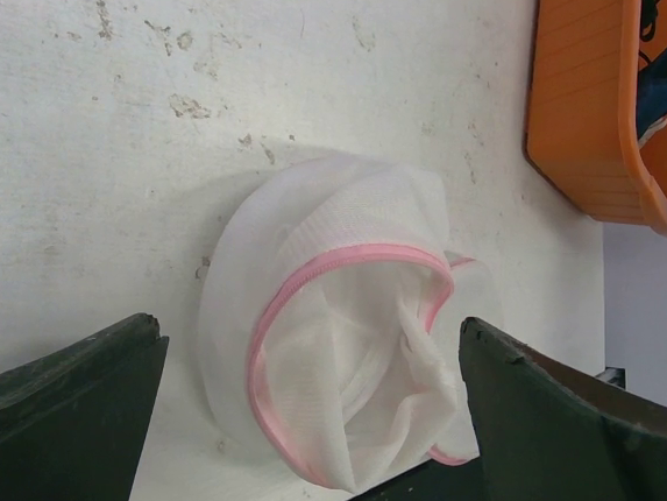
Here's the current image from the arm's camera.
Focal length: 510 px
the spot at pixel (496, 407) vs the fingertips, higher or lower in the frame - lower
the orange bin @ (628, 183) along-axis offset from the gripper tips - 28.2cm
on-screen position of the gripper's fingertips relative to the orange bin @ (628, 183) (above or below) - below
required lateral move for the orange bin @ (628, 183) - right
